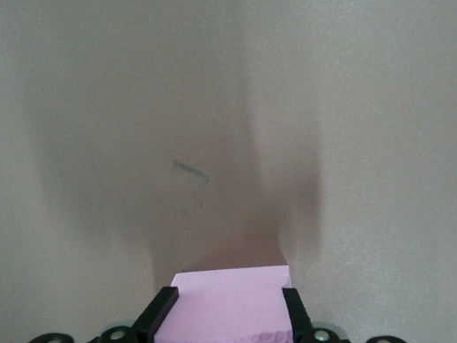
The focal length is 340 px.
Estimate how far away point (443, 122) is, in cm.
15.9
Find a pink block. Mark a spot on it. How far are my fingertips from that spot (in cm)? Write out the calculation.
Where the fingertips would meet: at (228, 317), depth ≈ 16.4 cm
Pink block: at (224, 338), depth ≈ 11.7 cm
Forward = object depth − fingertip depth = 11.7 − 16.4 = -4.7 cm
Right of the fingertips ≈ 0.2 cm
Down from the fingertips ≈ -1.1 cm
Total distance = √(forward² + right² + down²) = √((-4.7)² + 0.2² + (-1.1)²) = 4.8 cm
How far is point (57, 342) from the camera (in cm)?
11.0
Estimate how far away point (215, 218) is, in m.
0.175
